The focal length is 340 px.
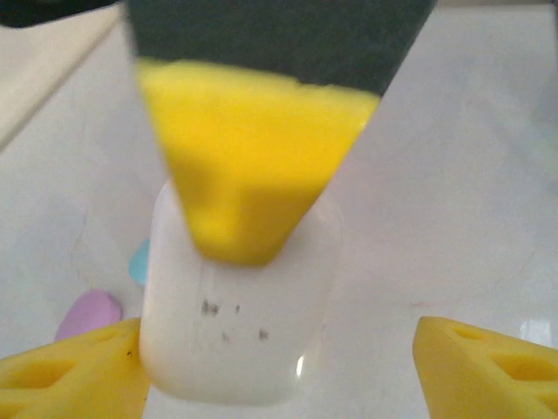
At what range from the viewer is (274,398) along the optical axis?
78mm

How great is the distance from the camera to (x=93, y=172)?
435 millimetres

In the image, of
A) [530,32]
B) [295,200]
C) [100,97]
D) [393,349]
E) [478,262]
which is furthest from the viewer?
[100,97]

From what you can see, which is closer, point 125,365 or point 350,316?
point 125,365

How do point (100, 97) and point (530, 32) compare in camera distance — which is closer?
point (530, 32)

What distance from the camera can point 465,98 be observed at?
38.2 centimetres

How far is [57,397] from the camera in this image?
0.06 metres

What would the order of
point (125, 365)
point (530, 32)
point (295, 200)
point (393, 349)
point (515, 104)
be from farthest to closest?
point (530, 32) > point (515, 104) > point (393, 349) > point (125, 365) > point (295, 200)

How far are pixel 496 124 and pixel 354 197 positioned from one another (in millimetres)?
172

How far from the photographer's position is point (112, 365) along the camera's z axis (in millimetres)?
69

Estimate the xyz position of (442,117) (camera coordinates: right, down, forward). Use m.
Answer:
(0.178, -0.099, 0.373)

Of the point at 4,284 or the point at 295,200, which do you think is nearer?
the point at 295,200

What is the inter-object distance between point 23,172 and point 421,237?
50.8cm

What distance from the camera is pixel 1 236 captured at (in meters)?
0.41

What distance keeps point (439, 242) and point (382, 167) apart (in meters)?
0.10

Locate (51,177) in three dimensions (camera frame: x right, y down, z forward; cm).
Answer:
(-29.9, -3.9, 44.5)

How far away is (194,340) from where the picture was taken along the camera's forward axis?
0.240 feet

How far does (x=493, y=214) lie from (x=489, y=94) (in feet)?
0.52

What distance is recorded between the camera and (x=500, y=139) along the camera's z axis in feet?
1.13

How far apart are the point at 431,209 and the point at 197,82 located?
0.31m

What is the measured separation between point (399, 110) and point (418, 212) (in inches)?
5.41

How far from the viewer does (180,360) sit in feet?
0.24

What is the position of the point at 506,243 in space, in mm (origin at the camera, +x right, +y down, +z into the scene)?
(191, 30, 285)
